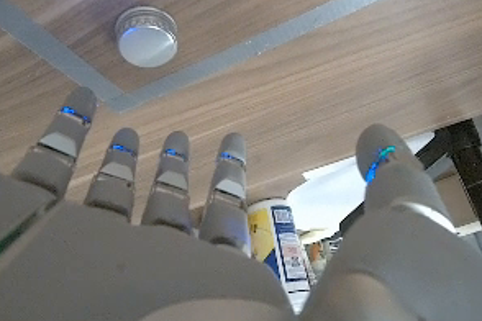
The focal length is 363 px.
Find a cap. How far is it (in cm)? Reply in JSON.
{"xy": [146, 38], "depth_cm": 22.5}
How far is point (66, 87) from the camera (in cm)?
27.2
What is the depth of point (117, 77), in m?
0.27
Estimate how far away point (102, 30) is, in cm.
23.3
